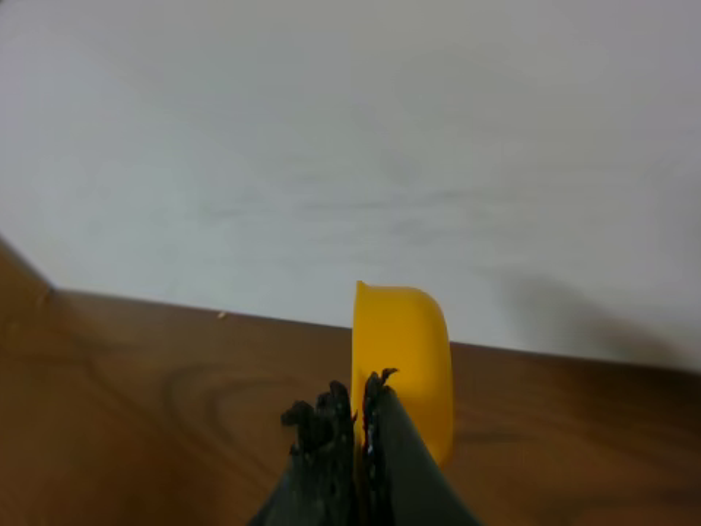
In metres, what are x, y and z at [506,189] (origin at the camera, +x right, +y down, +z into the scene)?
(0.084, -0.040, 0.256)

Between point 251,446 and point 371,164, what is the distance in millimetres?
251

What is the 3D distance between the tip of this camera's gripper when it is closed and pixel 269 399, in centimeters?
34.4

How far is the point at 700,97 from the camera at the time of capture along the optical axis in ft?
0.604

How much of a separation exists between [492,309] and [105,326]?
566mm

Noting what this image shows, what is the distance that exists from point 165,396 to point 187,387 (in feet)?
0.091

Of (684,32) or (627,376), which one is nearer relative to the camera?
(684,32)

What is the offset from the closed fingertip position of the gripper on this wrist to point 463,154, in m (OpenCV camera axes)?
(0.062, -0.092, 0.159)

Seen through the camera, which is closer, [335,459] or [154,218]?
[335,459]

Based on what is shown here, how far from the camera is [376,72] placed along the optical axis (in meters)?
0.246

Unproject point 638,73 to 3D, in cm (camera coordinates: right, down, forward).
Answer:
(11.6, -7.6, 18.9)

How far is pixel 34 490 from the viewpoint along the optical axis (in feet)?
1.532

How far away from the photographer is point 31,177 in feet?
1.883

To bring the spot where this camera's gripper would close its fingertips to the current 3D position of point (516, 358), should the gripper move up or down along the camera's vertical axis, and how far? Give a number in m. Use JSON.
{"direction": "down", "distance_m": 0.035}

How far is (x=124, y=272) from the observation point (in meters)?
0.640

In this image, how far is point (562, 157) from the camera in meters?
0.228

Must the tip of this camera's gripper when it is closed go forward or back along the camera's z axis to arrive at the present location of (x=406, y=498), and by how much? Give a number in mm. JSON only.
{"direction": "back", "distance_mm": 36}

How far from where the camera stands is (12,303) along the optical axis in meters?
0.842

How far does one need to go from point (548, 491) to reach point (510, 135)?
0.652 ft

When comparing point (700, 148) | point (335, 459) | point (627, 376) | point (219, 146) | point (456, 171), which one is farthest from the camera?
point (219, 146)

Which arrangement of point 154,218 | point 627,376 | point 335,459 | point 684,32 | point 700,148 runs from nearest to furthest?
point 335,459 < point 684,32 < point 700,148 < point 627,376 < point 154,218

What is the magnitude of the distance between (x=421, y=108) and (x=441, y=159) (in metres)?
0.031

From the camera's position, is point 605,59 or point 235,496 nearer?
point 605,59

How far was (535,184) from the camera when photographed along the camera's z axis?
0.245m

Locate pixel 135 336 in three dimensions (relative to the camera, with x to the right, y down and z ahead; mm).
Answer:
(-279, 96, 610)

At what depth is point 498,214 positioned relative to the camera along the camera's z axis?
0.269 meters

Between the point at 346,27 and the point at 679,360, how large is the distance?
10.56 inches
